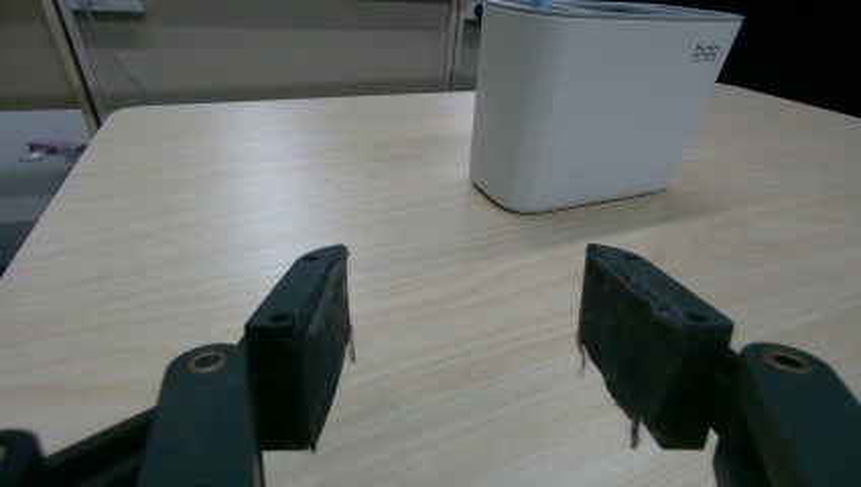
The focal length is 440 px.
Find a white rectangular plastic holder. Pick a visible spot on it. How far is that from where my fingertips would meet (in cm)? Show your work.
Where the fingertips would meet: pixel (468, 273), depth ≈ 11.4 cm
White rectangular plastic holder: pixel (600, 70), depth ≈ 22.9 cm
Forward = object depth - fingertip depth = 22.9 - 11.4 = 11.5 cm
Right of the fingertips ≈ 7.9 cm
Down from the fingertips ≈ -9.8 cm
Distance = sqrt(forward^2 + right^2 + down^2) = sqrt(11.5^2 + 7.9^2 + (-9.8)^2) = 17.0 cm
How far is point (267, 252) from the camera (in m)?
0.22
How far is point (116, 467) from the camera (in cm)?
6.0
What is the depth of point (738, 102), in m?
0.58
